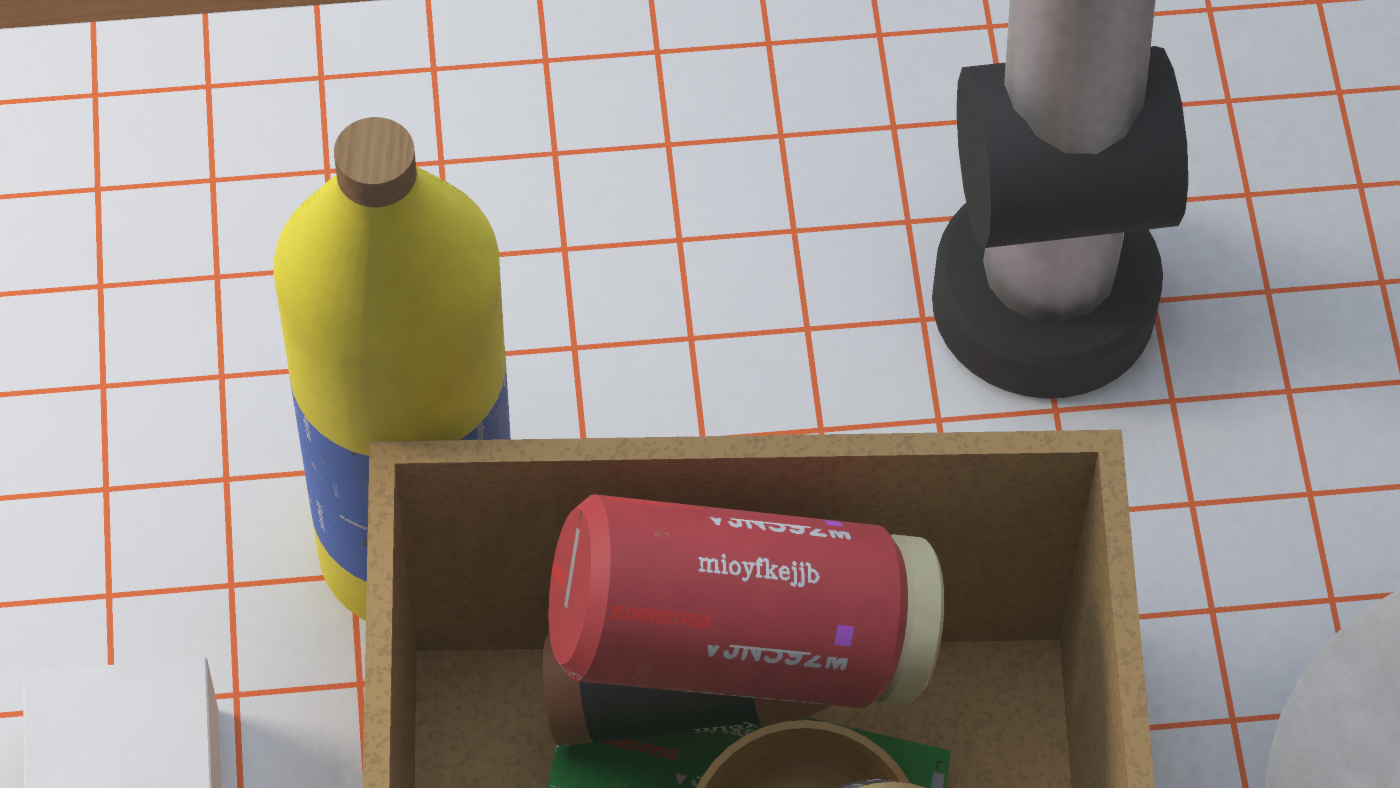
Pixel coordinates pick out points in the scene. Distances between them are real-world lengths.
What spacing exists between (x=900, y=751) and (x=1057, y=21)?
12.46 inches

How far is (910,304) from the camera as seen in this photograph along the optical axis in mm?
1762

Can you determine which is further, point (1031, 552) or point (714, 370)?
point (714, 370)

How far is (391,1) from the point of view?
1.84m

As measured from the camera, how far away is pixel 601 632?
145.7 centimetres

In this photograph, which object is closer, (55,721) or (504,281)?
(55,721)

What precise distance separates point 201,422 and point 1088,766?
435 mm

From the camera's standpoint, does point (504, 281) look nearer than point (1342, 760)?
No

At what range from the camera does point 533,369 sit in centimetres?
174.2

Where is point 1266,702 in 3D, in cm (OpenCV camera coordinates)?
(24.5, 13.4, 166.2)

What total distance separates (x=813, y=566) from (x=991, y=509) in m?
0.12

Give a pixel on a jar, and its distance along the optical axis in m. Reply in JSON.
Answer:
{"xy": [744, 604], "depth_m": 1.469}

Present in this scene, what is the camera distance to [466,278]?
1475 mm

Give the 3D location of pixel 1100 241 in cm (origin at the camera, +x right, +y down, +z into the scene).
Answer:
(17.4, -6.6, 166.7)

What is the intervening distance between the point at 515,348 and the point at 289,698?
0.20 metres

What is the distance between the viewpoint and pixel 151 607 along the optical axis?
5.508ft

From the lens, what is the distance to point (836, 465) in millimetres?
1533

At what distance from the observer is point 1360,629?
65.28 inches
